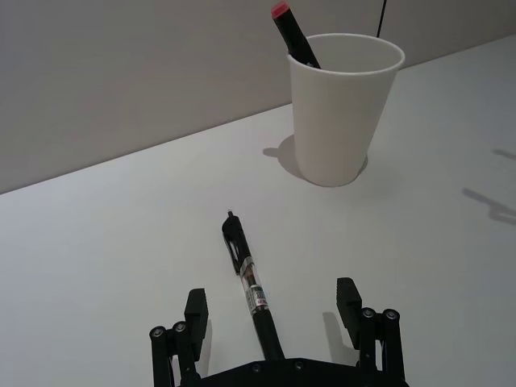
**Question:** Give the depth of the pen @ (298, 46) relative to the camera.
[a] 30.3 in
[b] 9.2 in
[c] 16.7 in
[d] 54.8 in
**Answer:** [b]

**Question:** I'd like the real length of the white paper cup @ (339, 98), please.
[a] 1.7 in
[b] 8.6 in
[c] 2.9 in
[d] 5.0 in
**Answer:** [d]

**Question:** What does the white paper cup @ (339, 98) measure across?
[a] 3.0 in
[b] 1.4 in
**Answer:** [a]

